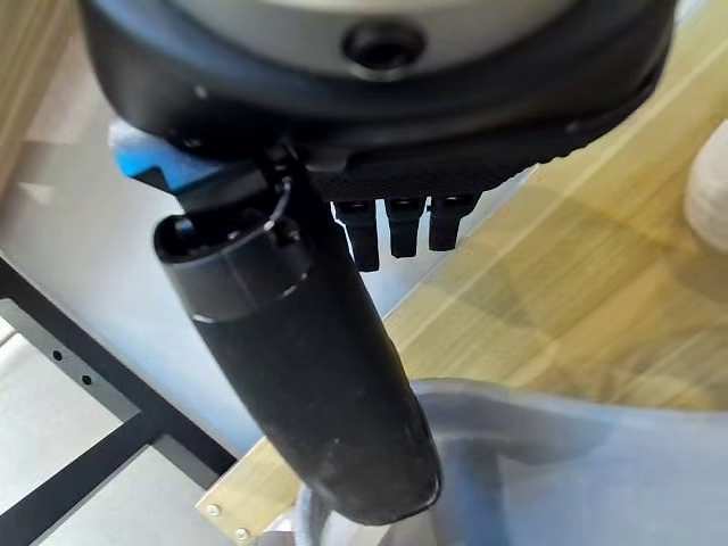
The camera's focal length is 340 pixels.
How far off is the surface at 564,516 from whoever took this picture? A rough figure will do.
=> 17 cm
Find the real distance, not the image one, between the surface at 313,503 and the surface at 660,408. A rough figure will do.
=> 18 cm
camera to the surface at 59,72 distance pls
A rough figure will do.
=> 23 cm
